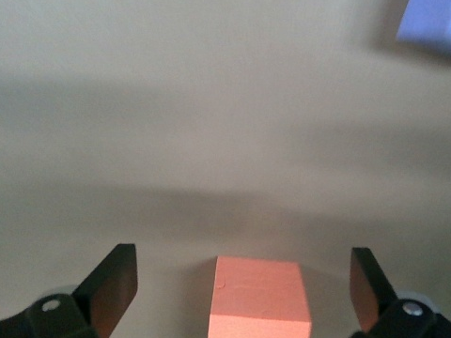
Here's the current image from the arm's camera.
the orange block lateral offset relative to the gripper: right 6 mm
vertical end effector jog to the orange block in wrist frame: down 47 mm
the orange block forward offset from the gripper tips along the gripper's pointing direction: 39 mm
